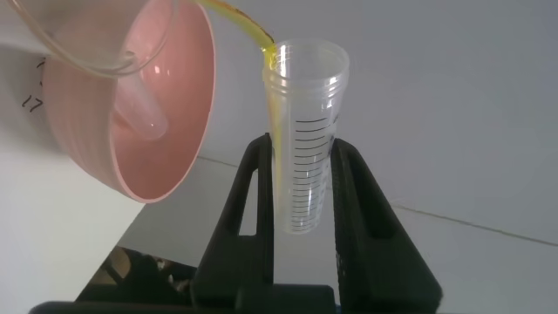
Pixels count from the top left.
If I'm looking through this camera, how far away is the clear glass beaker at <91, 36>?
14.3 cm
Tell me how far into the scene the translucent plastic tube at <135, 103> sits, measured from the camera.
23.7 cm
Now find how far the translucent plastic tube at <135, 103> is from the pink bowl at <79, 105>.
9.7 cm
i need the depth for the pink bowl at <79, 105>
14.4 cm
